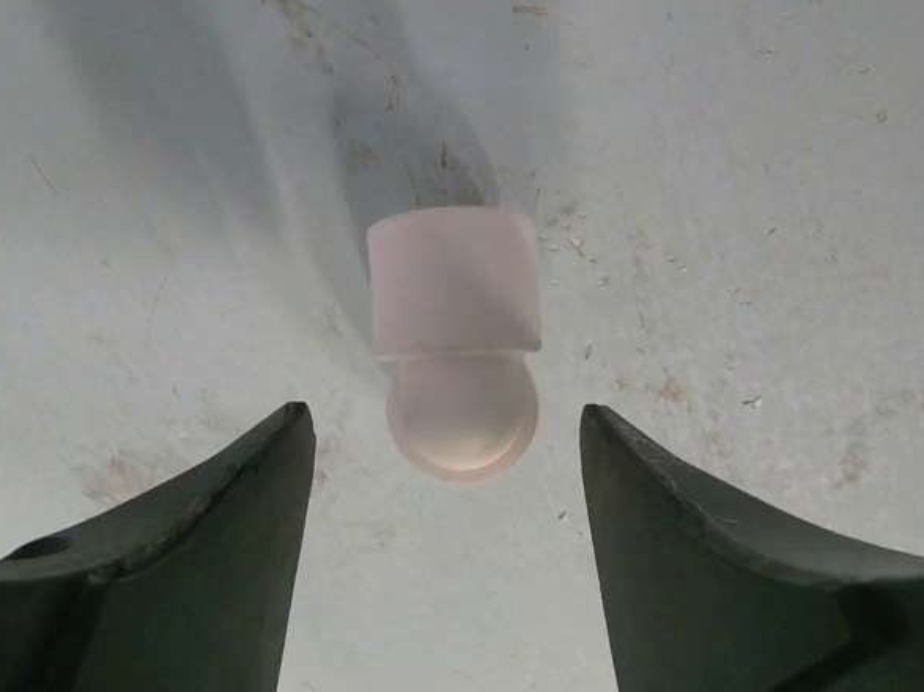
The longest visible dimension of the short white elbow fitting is 58 millimetres.
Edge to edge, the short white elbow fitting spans 35 millimetres.
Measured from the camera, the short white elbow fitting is 135 millimetres away.
